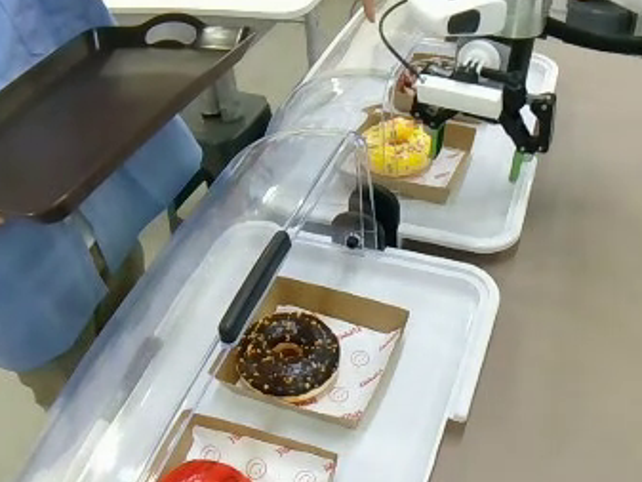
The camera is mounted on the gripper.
Measured from the camera, the closer of the point at <242, 361> and the point at <288, 216> is the point at <288, 216>.
In camera coordinates, the point at <621, 134> has a depth of 88.2 cm.
The distance from the camera to the point at <208, 442> comes out to 56.8 cm.
The point at <578, 402> appears at a camera distance of 57.8 cm.
The distance from the camera to the point at <404, 162> is 81.4 cm.
From the point at <242, 361> to the point at <288, 216> it is 16.3 cm.
The estimated depth of the point at <31, 404> from the camera is 164.8 cm.
